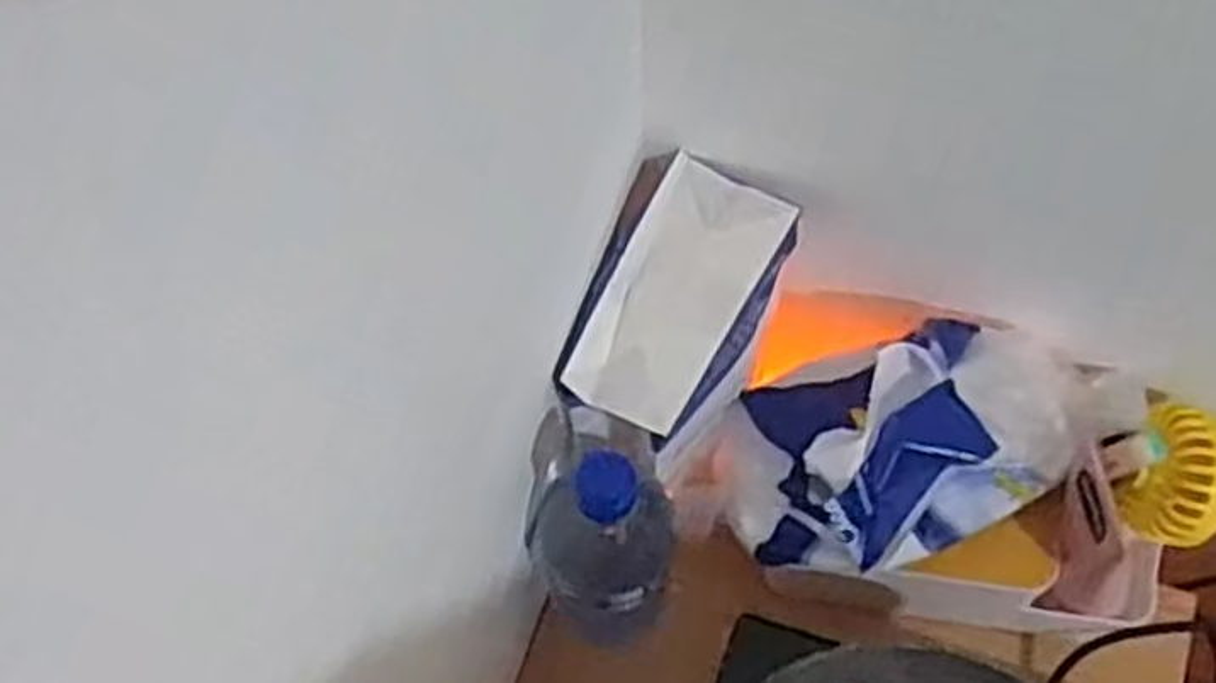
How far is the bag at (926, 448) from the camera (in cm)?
70.2
